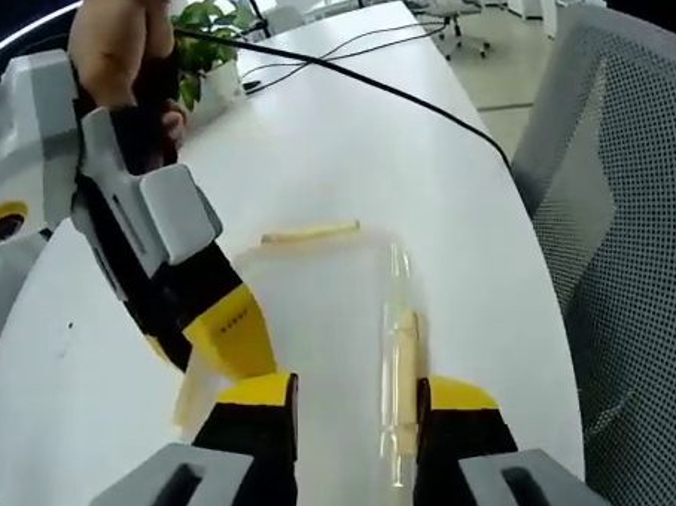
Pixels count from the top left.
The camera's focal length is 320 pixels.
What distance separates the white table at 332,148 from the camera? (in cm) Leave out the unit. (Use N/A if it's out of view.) 37.9
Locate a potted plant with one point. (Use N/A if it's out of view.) 198,58
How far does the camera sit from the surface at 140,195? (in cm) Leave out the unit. 8.8
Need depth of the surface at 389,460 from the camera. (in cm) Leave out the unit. 15.1
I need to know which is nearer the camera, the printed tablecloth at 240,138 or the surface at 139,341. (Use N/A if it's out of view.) N/A
